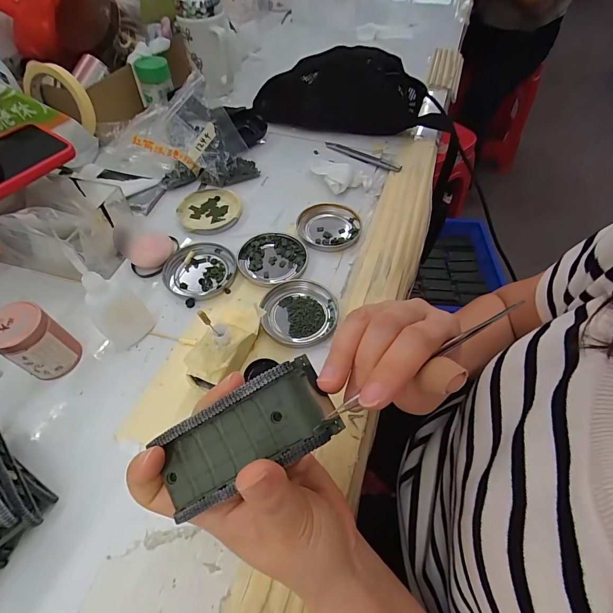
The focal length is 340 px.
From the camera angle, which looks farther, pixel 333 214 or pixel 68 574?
pixel 333 214

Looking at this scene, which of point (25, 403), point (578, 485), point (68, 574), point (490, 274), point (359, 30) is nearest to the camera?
point (578, 485)

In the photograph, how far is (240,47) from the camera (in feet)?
2.420

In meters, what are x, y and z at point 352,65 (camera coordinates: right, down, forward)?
(0.069, -0.358, 0.511)

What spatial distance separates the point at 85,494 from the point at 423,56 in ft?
3.981

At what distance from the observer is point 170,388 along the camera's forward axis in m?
0.313

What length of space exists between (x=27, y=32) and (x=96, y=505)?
0.657 m

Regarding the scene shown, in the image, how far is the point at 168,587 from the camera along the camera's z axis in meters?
0.233

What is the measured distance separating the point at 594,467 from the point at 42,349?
1.288ft

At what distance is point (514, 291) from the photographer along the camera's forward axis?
1.241 ft

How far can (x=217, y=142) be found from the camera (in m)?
0.466

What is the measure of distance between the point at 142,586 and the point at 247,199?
40.5 centimetres

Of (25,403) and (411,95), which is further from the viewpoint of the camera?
(411,95)

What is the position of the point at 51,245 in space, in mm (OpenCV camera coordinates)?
(-246, -59, 333)

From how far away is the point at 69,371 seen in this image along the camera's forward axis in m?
0.319

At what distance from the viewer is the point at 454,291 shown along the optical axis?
101.2cm

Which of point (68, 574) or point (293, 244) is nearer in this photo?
point (68, 574)

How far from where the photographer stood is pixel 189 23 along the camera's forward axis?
0.550 metres

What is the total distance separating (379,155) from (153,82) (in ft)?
1.239

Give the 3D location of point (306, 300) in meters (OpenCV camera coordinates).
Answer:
(0.000, -0.007, 0.368)

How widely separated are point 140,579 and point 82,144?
1.761 feet

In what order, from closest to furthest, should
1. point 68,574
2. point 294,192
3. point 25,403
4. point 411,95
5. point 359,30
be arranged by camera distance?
point 68,574 < point 25,403 < point 294,192 < point 411,95 < point 359,30

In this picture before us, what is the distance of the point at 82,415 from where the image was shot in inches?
11.69
